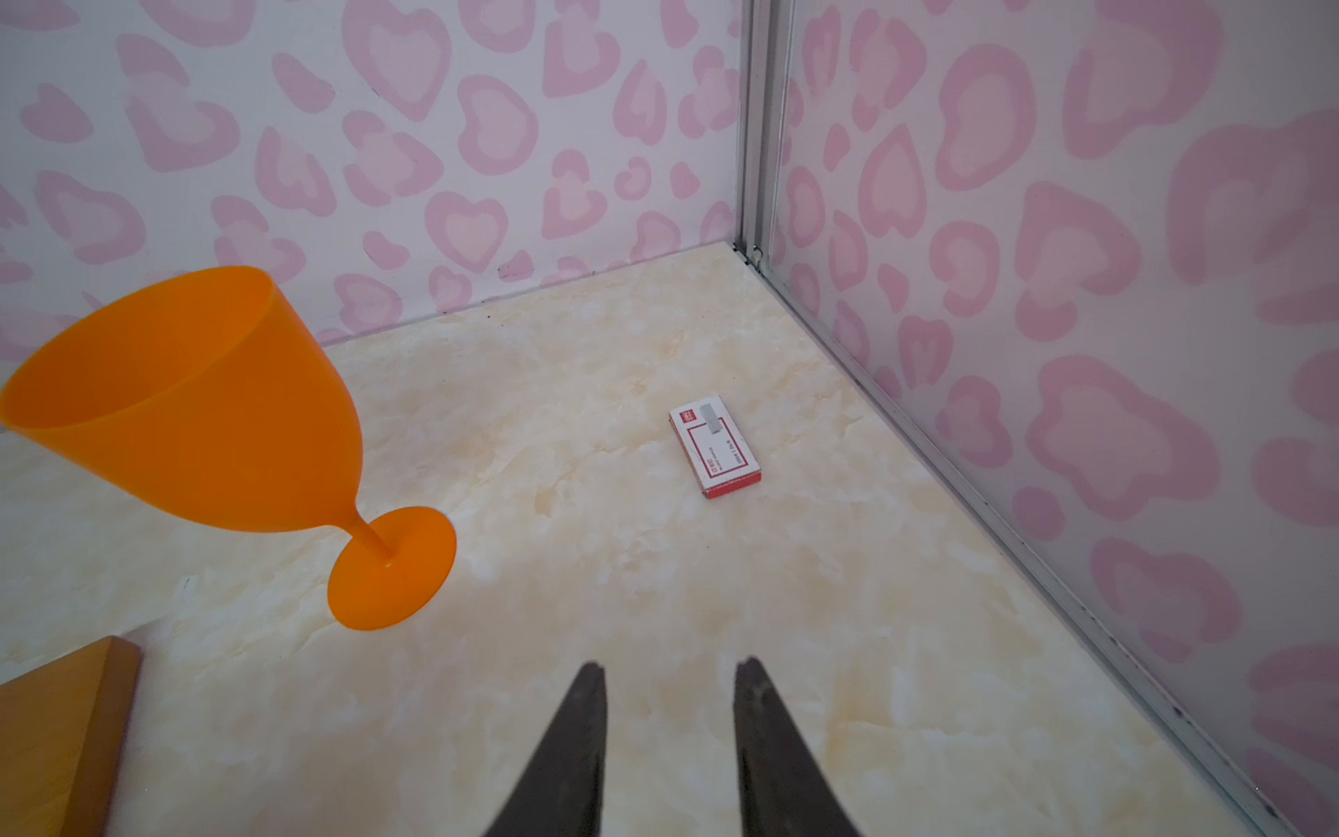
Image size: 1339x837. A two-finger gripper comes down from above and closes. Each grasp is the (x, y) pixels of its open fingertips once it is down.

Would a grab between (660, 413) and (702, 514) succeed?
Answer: No

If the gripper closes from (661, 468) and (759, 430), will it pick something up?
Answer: Yes

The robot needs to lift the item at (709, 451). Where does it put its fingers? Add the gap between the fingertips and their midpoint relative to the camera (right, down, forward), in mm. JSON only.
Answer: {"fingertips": [[670, 461], [751, 434]], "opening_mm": 61, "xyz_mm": [33, 18, 327]}

